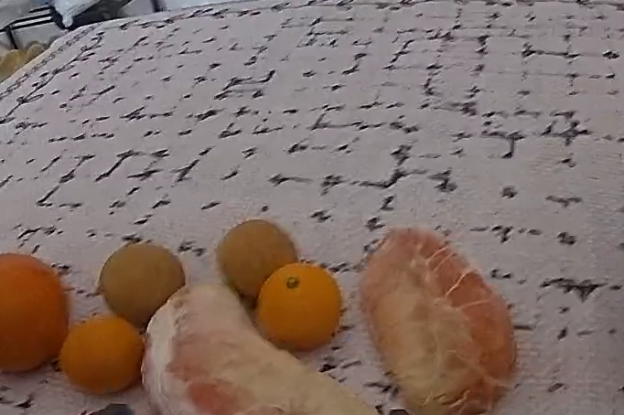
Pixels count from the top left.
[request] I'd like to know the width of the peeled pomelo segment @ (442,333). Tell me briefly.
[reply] Around 3.6 centimetres across.
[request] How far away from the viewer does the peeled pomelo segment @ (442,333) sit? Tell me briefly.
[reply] 17.4 centimetres.
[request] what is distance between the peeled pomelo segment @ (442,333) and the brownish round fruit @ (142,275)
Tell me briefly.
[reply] About 9.5 centimetres apart.
